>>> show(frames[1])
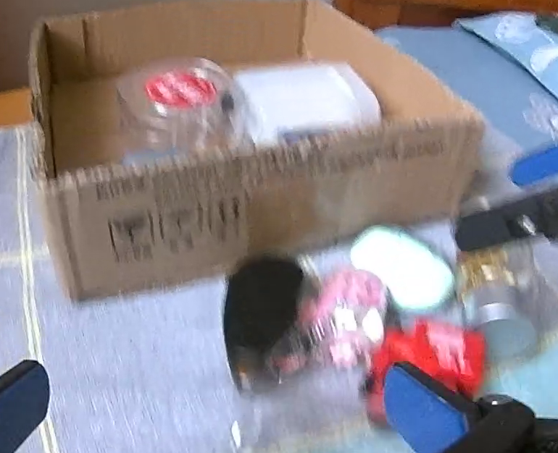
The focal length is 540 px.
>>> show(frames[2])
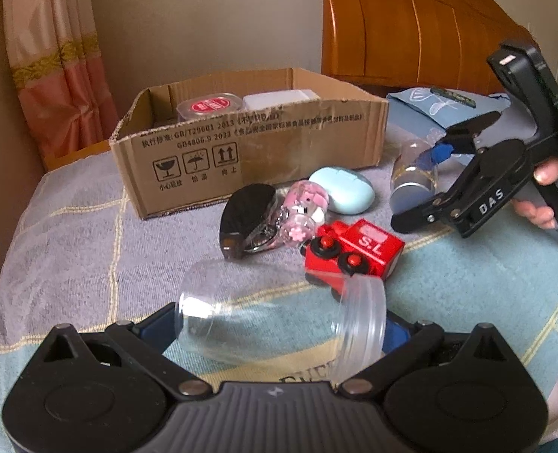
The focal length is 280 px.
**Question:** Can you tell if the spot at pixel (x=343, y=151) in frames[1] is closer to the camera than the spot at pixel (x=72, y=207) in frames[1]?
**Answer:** nope

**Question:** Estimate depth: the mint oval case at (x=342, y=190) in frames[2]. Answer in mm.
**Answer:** I'd estimate 224 mm.

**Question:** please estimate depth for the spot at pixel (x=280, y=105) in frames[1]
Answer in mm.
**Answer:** Roughly 332 mm from the viewpoint.

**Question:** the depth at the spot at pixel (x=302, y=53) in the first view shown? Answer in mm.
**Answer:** Somewhere near 501 mm.

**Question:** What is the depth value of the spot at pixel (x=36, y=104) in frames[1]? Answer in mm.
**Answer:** Its depth is about 276 mm.

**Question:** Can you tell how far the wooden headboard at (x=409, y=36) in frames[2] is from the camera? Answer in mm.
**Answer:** It's 751 mm away.

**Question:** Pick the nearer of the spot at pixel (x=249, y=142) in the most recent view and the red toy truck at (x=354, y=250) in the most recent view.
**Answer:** It's the red toy truck at (x=354, y=250) in the most recent view.

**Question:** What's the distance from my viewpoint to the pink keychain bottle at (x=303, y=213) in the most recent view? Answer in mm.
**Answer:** Roughly 195 mm from the viewpoint.

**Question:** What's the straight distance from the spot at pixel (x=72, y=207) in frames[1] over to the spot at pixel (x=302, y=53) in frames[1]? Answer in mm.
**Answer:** Roughly 338 mm in a straight line.

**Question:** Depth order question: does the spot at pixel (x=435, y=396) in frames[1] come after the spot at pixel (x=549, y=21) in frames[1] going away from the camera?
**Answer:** nope

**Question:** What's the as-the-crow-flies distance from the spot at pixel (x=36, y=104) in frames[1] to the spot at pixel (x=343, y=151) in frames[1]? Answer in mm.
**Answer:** About 171 mm apart.

